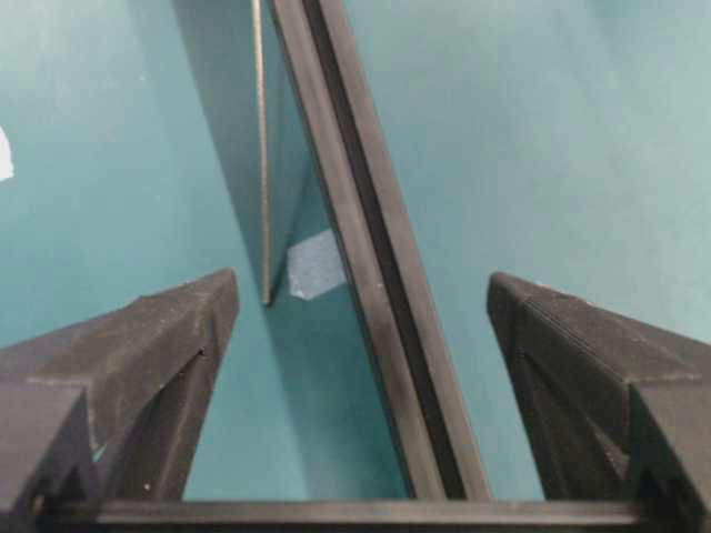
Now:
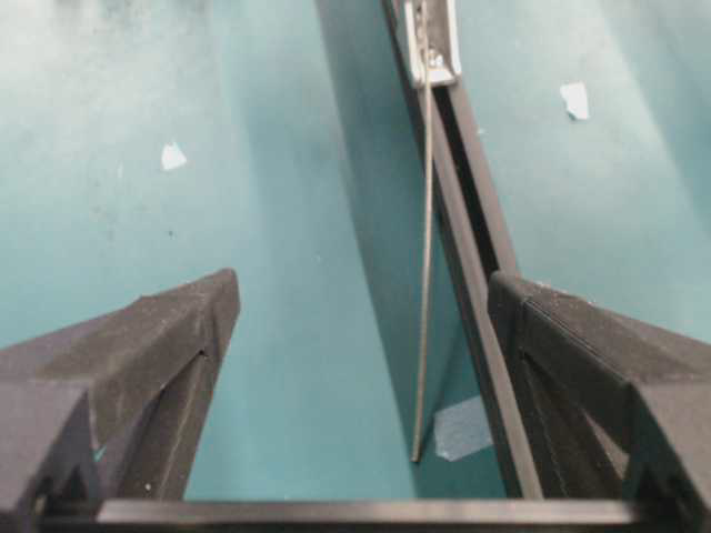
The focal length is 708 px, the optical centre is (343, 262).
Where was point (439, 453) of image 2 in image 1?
[293, 293]
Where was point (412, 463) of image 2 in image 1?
[264, 306]
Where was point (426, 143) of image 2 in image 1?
out of view
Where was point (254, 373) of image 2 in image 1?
[77, 222]
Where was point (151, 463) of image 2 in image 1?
on the gripper
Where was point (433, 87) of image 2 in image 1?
out of view
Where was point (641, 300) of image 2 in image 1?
[520, 102]
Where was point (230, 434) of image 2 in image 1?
[55, 293]
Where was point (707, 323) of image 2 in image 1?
[592, 124]
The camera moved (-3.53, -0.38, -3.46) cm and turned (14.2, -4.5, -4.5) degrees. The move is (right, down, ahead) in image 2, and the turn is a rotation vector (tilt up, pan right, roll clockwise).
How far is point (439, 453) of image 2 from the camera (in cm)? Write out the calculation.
Same point in image 1: (293, 293)
Lens distortion: small
Without the rotation = (293, 293) rotated by (-14.2, 4.5, 4.5) degrees = (339, 472)
Parallax in x = 339 - 439 = -100 px
Pixels from centre = 339 - 343 = -4 px
Depth = (focal length · move right - pixels from centre · move ahead) / parallax = (708 · (-3.53) - (-4) · (-3.46)) / (-100) = (-2499.24 - 13.84) / (-100) = -2513.08 / (-100) = 25.1 cm
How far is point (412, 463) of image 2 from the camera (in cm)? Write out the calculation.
Same point in image 1: (264, 306)
Lens distortion: small
Without the rotation = (264, 306) rotated by (-14.2, 4.5, 4.5) degrees = (307, 483)
Parallax in x = 307 - 412 = -105 px
Pixels from centre = 307 - 343 = -36 px
Depth = (focal length · move right - pixels from centre · move ahead) / parallax = (708 · (-3.53) - (-36) · (-3.46)) / (-105) = (-2499.24 - 124.56) / (-105) = -2623.8 / (-105) = 25.0 cm
